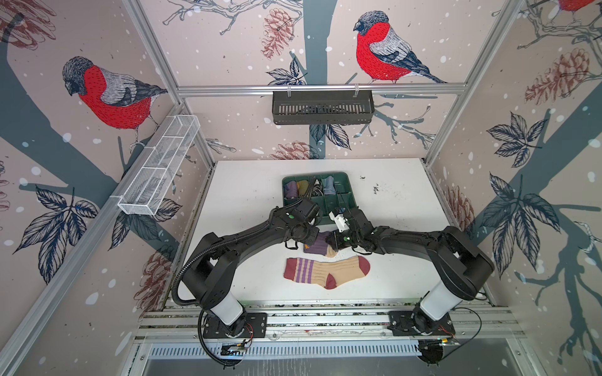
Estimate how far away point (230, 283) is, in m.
0.465
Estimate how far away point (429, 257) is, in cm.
48.7
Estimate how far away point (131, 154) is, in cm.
73.8
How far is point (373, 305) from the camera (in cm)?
80.5
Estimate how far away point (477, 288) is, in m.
0.451
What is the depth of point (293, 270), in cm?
85.1
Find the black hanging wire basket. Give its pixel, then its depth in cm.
(314, 109), 107.4 cm
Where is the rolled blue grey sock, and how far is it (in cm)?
(329, 189), 102.1 cm
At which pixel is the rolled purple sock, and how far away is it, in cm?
(292, 188), 102.3 cm
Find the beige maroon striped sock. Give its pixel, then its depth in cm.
(329, 274), 84.4 cm
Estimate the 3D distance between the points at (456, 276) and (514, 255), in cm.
47.3
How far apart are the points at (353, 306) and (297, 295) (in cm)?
20.1
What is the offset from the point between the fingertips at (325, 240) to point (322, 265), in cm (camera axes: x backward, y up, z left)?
3.6, -8.7, 1.2
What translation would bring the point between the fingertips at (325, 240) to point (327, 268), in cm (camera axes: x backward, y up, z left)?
3.9, -9.5, -0.7
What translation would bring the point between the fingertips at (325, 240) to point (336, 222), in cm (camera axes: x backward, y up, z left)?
5.7, 8.2, -3.9
